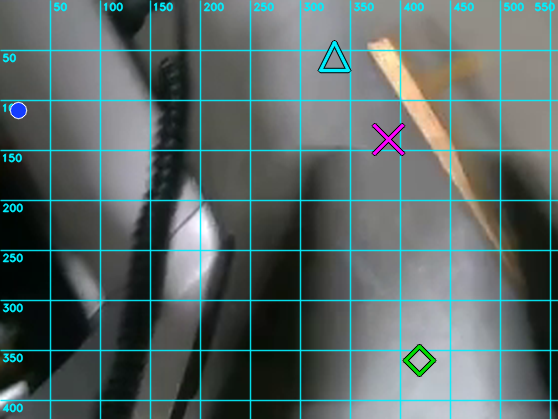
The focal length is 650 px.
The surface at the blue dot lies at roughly 474 mm from the camera.
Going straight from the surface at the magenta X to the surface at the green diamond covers 258 mm.
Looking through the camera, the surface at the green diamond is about 743 mm away.
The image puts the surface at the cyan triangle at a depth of 727 mm.
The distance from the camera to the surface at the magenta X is 730 mm.
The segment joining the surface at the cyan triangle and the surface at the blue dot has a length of 366 mm.
